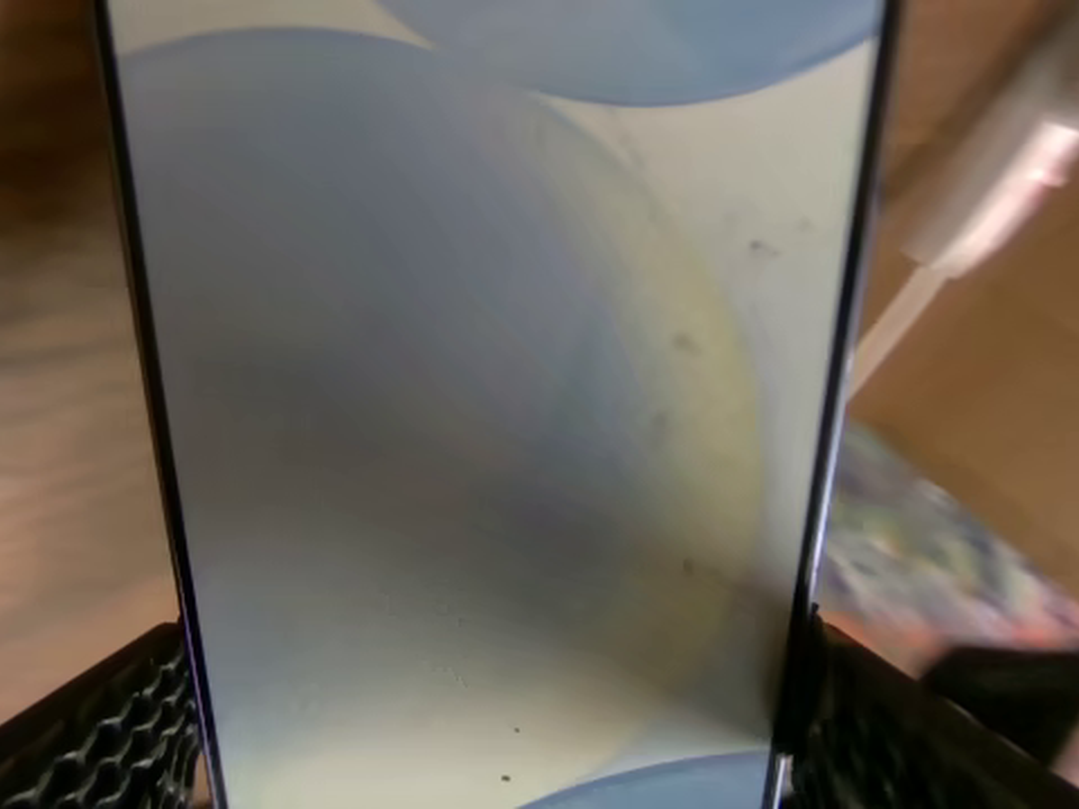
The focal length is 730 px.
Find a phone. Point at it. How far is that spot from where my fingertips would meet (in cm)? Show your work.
Where the fingertips would meet: pixel (462, 664), depth: about 9.5 cm
Phone: pixel (491, 405), depth: about 7.8 cm
Forward = object depth - fingertip depth = 7.8 - 9.5 = -1.7 cm
Right of the fingertips: about 0.3 cm
Down from the fingertips: about -3.4 cm
Distance = sqrt(forward^2 + right^2 + down^2) = sqrt((-1.7)^2 + 0.3^2 + (-3.4)^2) = 3.8 cm
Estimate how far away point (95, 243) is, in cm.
9.9
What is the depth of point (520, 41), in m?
0.065
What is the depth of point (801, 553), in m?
0.087
